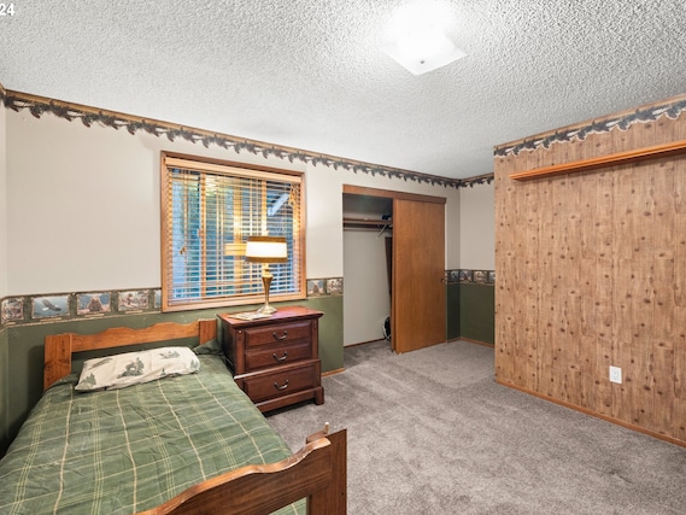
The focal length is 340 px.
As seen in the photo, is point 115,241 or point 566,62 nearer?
point 566,62

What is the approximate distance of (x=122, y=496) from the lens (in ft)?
3.94

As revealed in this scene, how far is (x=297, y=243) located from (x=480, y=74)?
7.23 feet

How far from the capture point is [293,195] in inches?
137

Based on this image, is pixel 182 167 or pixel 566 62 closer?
pixel 566 62

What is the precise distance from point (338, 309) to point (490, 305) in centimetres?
234

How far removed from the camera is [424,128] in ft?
9.46

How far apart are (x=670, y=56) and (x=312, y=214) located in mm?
2802

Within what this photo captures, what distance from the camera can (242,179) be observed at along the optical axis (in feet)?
10.5

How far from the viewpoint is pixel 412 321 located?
4.53 metres

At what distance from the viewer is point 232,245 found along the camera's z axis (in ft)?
9.65

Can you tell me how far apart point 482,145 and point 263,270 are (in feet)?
8.20

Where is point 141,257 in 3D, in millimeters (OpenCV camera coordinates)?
(-1591, -1, 2675)

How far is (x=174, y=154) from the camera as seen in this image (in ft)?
9.20

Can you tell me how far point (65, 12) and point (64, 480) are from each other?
1948 mm

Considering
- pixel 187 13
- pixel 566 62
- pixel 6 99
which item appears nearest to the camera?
pixel 187 13

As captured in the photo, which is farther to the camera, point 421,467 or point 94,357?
point 94,357

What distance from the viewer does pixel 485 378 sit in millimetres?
3483

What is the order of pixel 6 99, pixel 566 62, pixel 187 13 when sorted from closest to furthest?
pixel 187 13
pixel 566 62
pixel 6 99

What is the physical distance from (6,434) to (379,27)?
10.8ft

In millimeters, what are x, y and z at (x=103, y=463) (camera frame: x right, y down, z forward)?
(-981, 842, 1385)

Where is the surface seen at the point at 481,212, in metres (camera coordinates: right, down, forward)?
(1.98, -0.64, 4.79)

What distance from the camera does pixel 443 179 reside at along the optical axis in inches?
191
